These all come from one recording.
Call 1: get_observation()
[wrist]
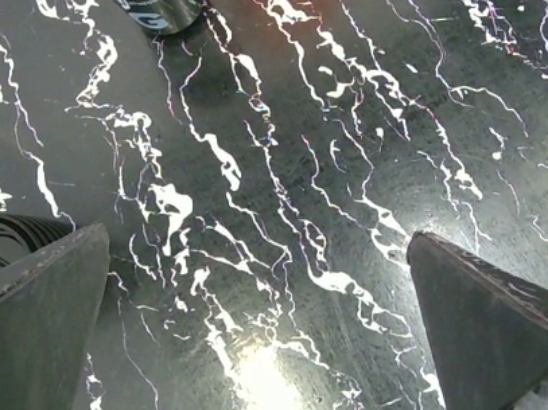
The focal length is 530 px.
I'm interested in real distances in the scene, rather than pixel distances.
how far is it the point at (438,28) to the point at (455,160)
Straight line: 11.1 centimeters.

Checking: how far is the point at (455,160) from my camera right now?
It's about 40.7 centimeters away.

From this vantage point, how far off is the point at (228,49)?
The camera is 43.8 centimeters from the point at (228,49).

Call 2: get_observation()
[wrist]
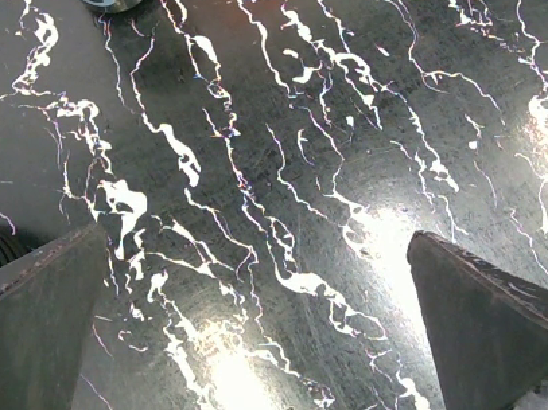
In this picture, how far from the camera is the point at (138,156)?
It's 38.5 centimeters away.

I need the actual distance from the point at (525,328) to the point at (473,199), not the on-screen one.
Somewhere around 30.7 centimeters.

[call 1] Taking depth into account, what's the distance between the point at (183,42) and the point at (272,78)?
It comes to 8.5 centimeters.

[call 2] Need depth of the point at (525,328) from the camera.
That's 8.8 centimeters.

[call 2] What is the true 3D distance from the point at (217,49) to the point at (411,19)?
Just about 14.9 centimeters.

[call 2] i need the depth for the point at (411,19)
39.2 centimeters.

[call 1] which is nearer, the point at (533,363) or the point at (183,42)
Going with the point at (533,363).

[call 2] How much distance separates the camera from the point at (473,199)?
I'd say 37.7 centimeters.

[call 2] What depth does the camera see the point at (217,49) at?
Somewhere near 39.2 centimeters.

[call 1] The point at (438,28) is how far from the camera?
42.3 centimeters or so.

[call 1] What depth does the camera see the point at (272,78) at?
Maybe 43.0 centimeters.

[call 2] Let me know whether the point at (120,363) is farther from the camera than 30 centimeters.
Yes

